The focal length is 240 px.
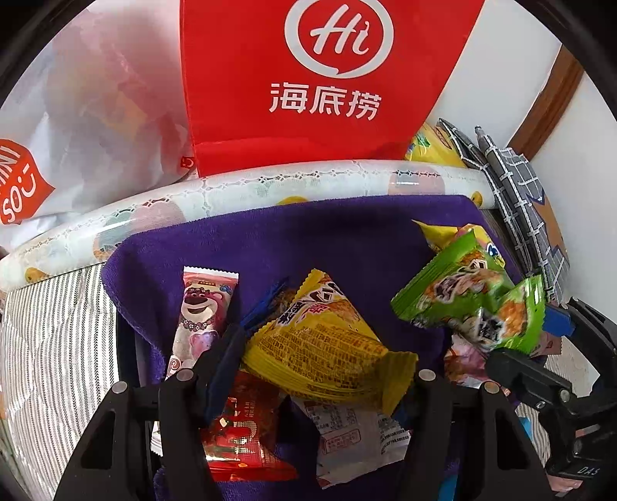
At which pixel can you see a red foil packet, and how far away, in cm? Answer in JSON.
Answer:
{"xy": [239, 435], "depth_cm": 8.8}

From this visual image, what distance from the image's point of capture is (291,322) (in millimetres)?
97

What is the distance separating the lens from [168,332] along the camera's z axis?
126 mm

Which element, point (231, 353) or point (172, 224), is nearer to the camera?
point (231, 353)

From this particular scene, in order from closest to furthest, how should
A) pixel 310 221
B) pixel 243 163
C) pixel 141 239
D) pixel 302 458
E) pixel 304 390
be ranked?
pixel 304 390, pixel 302 458, pixel 141 239, pixel 310 221, pixel 243 163

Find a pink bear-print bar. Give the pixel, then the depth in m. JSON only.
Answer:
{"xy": [202, 319], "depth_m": 0.118}

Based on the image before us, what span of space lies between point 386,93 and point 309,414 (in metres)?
0.241

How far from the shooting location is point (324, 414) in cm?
10.5

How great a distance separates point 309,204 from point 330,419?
0.452ft

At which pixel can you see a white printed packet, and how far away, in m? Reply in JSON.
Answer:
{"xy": [355, 435], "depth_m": 0.101}

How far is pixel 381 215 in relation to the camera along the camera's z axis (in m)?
0.185

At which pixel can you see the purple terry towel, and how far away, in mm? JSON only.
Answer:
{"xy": [346, 239], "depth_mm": 181}

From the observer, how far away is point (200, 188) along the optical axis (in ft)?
0.472

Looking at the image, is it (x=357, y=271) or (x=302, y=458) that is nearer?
(x=302, y=458)

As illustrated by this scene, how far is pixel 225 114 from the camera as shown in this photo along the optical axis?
0.486 feet

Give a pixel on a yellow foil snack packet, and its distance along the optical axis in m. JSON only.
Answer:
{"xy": [324, 346], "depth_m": 0.088}

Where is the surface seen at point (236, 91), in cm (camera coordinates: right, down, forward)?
(-5.0, -13.1, 13.3)

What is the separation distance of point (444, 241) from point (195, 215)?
182 mm

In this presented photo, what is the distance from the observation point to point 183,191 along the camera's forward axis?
141 millimetres

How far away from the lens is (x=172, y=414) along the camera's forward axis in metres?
0.053

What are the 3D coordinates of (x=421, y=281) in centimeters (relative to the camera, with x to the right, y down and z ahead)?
(6.9, 0.8, 12.8)

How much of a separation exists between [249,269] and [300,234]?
0.144 ft
